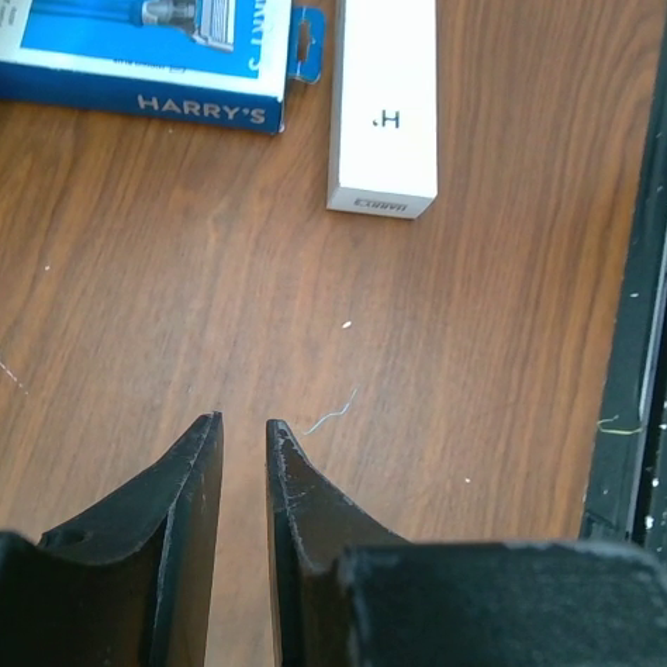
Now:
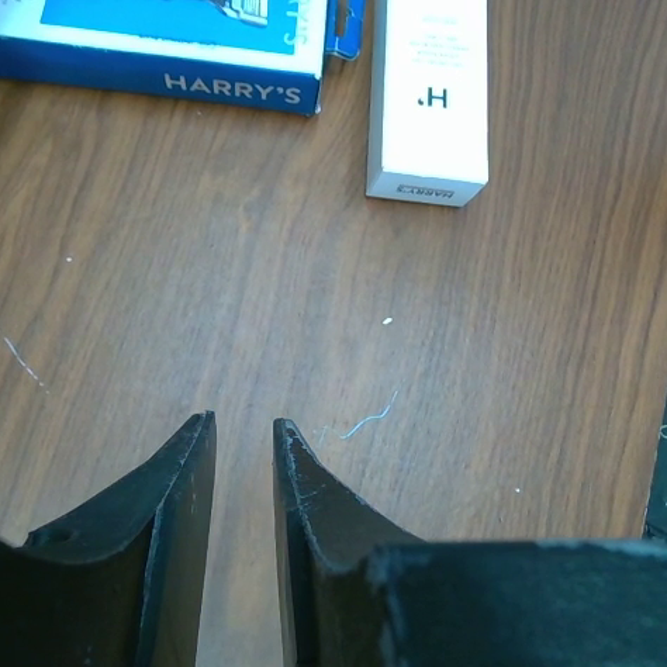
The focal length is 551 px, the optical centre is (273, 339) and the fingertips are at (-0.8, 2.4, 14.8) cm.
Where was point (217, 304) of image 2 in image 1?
[187, 310]
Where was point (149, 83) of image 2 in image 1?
[123, 104]
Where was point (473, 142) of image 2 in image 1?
[422, 161]
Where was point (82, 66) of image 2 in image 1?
[60, 87]
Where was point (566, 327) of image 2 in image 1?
[511, 330]
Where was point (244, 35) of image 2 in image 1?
[212, 60]
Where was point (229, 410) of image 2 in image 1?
[199, 408]
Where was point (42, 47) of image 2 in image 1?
[22, 69]
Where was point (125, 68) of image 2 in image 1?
[101, 89]
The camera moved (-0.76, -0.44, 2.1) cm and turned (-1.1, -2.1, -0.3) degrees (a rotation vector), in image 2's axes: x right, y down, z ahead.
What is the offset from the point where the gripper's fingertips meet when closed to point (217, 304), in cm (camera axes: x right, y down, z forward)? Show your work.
Match in image 1: (187, 310)
Lens distortion: small
Without the rotation = (187, 310) rotated by (1.1, 2.1, 0.3) degrees = (208, 299)
Parallax in x = 208 - 217 = -9 px, too small to triangulate
Depth ≈ 29.5 cm
Right of the camera = (x - centre x) * depth / focal length = (217 - 273) * 29.5 / 551 = -3.0 cm
Down from the camera = (y - centre y) * depth / focal length = (304 - 339) * 29.5 / 551 = -1.9 cm
From the fingertips = (right, down, depth) - fingertips = (-3.0, -1.9, 29.5) - (-0.8, 2.4, 14.8) = (-2.2, -4.3, 14.7) cm
Between the fingers? no
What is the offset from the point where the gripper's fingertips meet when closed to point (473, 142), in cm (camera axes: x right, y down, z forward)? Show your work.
Match in image 1: (422, 161)
Lens distortion: small
Without the rotation = (422, 161) rotated by (1.1, 2.1, 0.3) degrees = (446, 148)
Parallax in x = 446 - 473 = -27 px
Pixels from centre = 446 - 273 = 173 px
Depth = (focal length * move right - pixels from centre * move ahead) / parallax = (551 * (-0.76) - 173 * 2.1) / (-27) = (-418.76 - 363.3) / (-27) = -782.06 / (-27) = 29.0 cm
Right of the camera ≈ 10.6 cm
Down from the camera ≈ -10.5 cm
From the fingertips = (right, down, depth) - fingertips = (10.6, -10.5, 29.0) - (-0.8, 2.4, 14.8) = (11.4, -12.9, 14.2) cm
Between the fingers? no
